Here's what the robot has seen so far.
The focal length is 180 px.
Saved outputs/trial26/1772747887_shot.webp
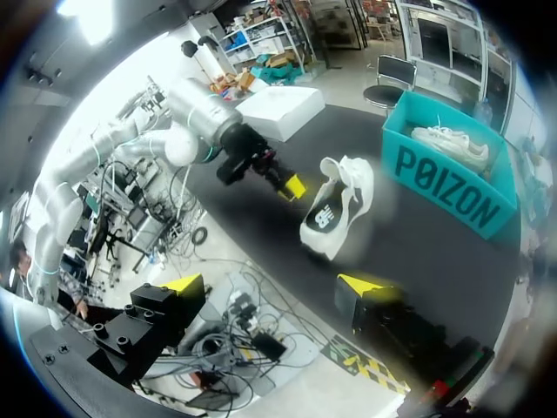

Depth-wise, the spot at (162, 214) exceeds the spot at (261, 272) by 828 mm.
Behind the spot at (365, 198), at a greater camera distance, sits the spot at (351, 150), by 135 mm.
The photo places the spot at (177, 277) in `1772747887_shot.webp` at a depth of 1534 mm.
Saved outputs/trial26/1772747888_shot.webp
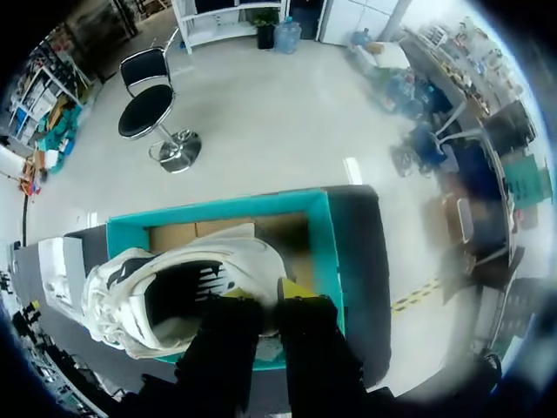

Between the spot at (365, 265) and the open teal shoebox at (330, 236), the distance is 211 mm.
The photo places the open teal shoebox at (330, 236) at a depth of 266 mm.
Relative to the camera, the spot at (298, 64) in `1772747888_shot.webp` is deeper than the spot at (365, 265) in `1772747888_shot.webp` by 1062 mm.
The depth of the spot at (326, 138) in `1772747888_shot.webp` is 1300 mm.
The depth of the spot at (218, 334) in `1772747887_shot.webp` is 934 mm.
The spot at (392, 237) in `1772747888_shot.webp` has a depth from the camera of 1173 mm.
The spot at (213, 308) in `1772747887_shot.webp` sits 1109 mm from the camera.
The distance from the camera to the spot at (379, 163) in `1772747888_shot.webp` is 1277 mm.
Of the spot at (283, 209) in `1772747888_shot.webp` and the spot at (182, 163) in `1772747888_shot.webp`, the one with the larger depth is the spot at (182, 163) in `1772747888_shot.webp`.
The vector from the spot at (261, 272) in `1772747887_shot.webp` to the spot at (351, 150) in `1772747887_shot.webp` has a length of 935 mm.
